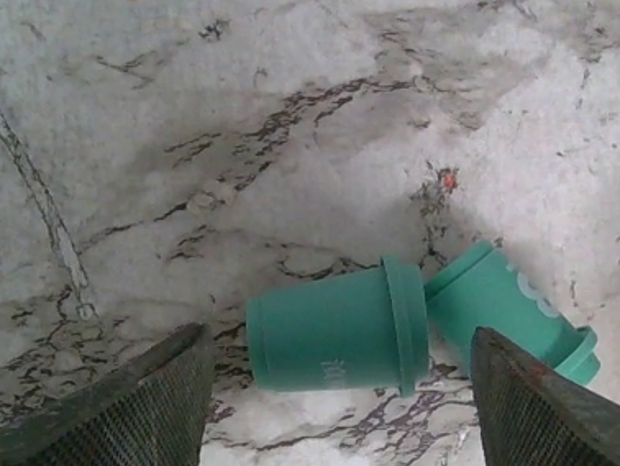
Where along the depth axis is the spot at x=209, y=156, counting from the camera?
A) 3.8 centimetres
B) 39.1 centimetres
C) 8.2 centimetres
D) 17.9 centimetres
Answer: D)
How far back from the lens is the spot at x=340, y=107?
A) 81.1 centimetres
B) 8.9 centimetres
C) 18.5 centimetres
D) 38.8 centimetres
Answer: C)
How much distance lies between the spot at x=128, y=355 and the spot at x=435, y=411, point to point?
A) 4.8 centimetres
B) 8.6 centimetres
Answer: B)
